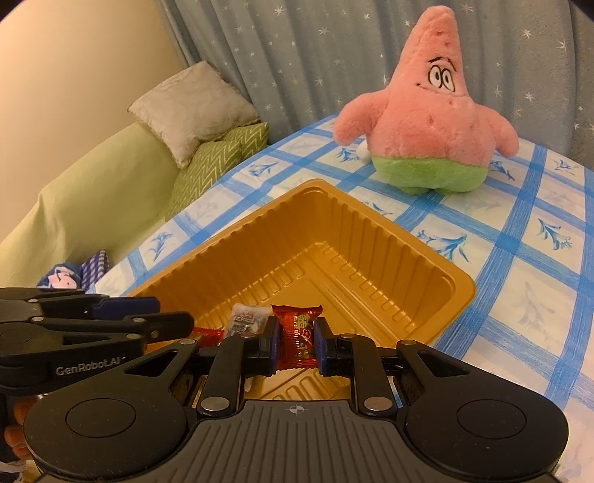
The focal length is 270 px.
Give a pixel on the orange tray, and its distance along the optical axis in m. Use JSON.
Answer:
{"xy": [427, 260], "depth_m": 0.194}

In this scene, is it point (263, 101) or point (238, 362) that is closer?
point (238, 362)

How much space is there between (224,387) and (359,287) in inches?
8.65

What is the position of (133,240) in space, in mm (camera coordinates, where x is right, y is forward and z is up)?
(-734, 1101, 77)

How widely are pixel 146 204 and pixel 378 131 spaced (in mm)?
1100

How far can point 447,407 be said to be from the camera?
51 millimetres

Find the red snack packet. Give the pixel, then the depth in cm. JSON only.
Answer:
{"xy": [299, 334], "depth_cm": 12.9}

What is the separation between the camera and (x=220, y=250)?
0.921 feet

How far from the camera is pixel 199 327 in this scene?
0.865ft

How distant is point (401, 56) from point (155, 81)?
137.0 cm

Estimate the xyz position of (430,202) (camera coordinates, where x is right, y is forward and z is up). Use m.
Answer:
(0.169, 0.319, 0.069)

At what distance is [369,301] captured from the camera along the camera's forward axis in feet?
0.836

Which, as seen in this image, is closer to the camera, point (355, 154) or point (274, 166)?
point (355, 154)

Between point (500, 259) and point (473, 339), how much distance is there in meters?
0.099

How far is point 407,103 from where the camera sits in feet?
0.821

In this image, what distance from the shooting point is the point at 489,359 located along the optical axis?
17.8 cm

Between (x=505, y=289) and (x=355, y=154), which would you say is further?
(x=355, y=154)

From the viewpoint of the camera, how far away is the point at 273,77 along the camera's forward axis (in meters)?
0.908

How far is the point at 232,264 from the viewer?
29.2cm
